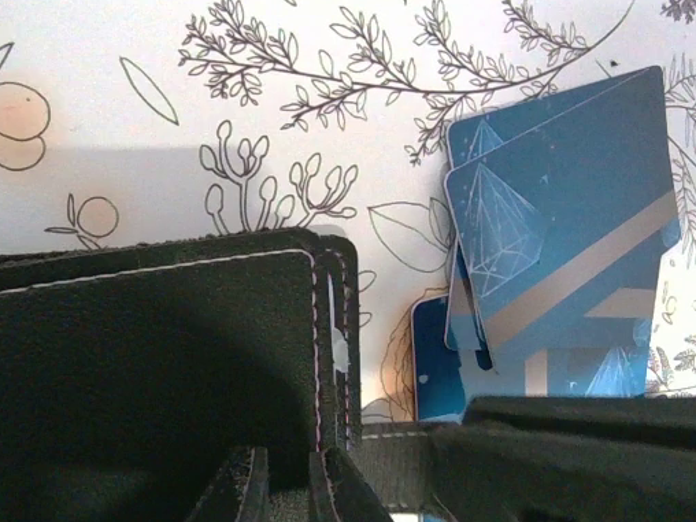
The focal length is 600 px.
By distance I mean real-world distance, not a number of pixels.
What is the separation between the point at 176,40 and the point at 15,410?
6.5cm

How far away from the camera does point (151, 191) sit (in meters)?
0.101

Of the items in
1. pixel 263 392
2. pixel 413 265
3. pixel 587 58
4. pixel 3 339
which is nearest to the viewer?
pixel 3 339

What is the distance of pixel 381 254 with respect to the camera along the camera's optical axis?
0.131 metres

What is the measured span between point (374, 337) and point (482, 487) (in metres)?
0.039

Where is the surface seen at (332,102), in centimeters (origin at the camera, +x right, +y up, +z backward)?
(-0.3, 3.2, -11.9)

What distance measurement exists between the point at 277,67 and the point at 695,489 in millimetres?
94

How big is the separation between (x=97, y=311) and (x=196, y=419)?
2.3 cm

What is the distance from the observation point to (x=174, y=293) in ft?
0.286

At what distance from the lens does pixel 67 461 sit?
0.271 feet

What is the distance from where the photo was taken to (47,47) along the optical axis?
3.47 inches

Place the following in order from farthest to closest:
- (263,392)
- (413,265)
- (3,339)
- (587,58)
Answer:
(587,58), (413,265), (263,392), (3,339)

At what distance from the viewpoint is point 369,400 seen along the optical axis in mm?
135

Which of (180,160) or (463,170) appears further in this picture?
(463,170)

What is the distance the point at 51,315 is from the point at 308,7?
0.244 ft

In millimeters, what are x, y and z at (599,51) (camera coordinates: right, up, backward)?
(66, 55, -165)

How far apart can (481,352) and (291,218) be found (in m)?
0.064

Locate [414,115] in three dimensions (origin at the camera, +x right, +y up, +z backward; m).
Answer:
(0.014, 0.032, -0.132)

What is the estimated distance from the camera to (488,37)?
0.141 m

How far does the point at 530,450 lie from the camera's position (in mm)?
100

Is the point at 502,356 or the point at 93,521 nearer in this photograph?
the point at 93,521

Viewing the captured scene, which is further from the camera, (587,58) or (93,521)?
(587,58)

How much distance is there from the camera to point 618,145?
0.565 feet
